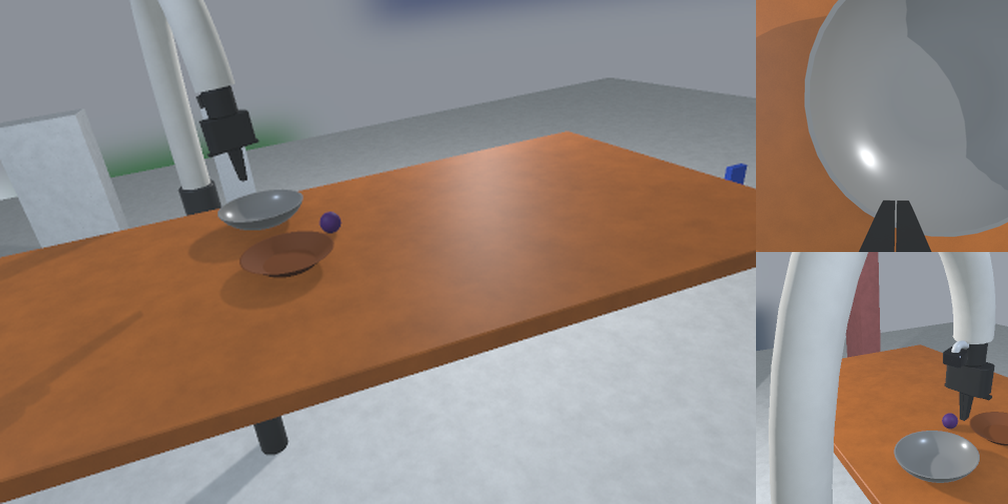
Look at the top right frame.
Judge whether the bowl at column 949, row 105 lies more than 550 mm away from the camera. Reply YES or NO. NO.
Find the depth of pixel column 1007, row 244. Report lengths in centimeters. 25.7 cm.
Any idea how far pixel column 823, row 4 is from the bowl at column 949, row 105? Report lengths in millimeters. 108 mm.
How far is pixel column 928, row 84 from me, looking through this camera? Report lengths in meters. 0.234 m.
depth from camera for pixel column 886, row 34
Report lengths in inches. 8.8 in.
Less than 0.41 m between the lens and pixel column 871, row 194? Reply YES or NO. YES.
